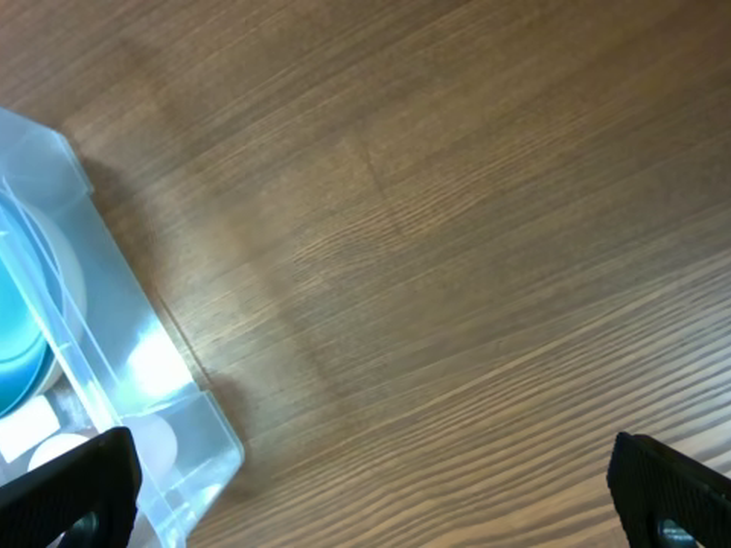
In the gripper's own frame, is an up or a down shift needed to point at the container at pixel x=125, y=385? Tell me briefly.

It's down.

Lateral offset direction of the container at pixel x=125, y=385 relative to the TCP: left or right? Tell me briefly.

I'm going with left.

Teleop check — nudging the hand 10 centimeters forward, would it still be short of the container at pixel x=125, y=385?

Yes

